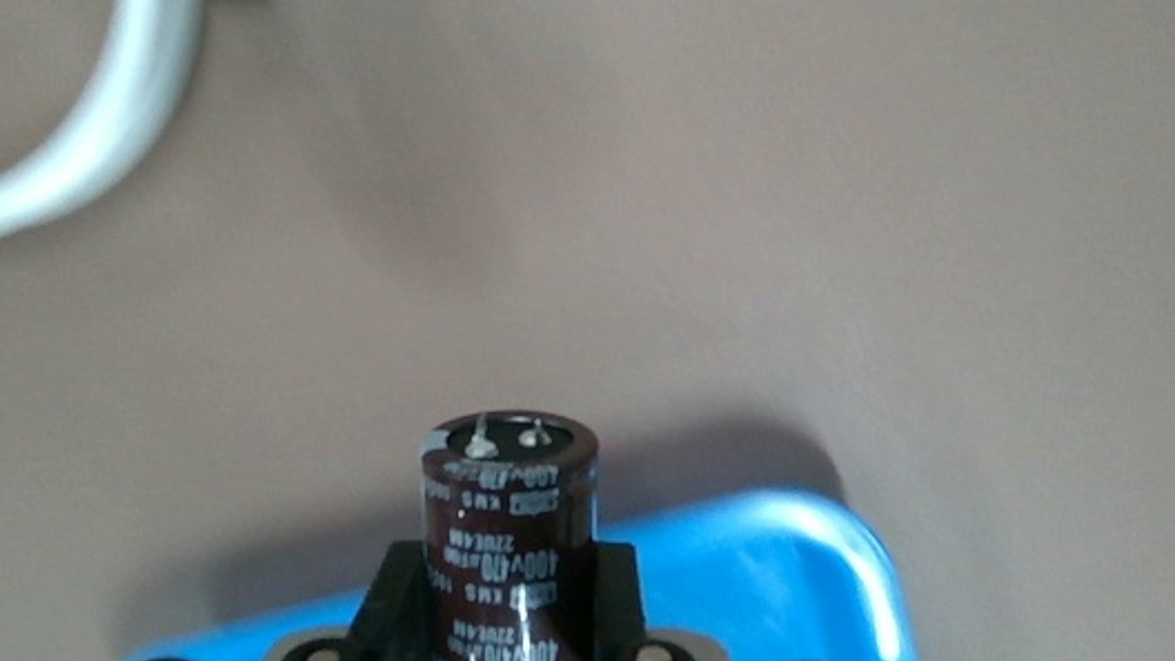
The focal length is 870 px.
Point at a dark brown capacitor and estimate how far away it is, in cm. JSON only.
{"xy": [510, 557], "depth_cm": 13.6}
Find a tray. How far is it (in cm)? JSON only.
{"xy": [824, 566], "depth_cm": 27.2}
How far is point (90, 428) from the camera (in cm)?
28.7
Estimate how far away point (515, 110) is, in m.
0.257
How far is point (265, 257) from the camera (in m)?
0.271
